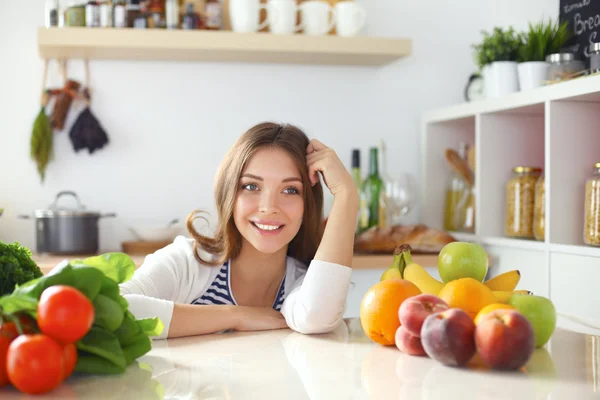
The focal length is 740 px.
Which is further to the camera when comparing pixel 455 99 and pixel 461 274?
pixel 455 99

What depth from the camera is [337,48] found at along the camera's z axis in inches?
90.4

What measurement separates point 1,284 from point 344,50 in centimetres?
159

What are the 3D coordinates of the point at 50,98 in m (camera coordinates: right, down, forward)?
(-0.80, -0.33, 2.40)

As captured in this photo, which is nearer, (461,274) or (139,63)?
(461,274)

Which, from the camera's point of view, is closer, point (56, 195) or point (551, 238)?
point (551, 238)

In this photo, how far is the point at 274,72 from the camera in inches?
99.9

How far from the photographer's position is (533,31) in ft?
7.15

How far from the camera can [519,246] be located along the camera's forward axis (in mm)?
2031

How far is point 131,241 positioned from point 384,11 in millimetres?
1165

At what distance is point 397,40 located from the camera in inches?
91.4

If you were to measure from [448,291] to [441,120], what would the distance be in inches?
61.0

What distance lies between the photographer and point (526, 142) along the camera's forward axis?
2.27 m

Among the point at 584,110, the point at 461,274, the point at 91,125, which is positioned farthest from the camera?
the point at 91,125

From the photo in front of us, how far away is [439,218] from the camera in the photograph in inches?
100

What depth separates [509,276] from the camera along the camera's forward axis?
1.15m

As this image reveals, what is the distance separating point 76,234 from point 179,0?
0.81m

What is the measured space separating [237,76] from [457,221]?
0.88m

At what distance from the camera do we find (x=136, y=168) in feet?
8.08

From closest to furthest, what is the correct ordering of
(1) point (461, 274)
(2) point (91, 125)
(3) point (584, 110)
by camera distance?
(1) point (461, 274), (3) point (584, 110), (2) point (91, 125)

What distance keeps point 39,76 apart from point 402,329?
1.83 metres

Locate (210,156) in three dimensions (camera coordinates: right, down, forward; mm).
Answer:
(-302, -147, 2508)

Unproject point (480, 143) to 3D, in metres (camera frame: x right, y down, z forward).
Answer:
(0.54, -0.17, 2.23)
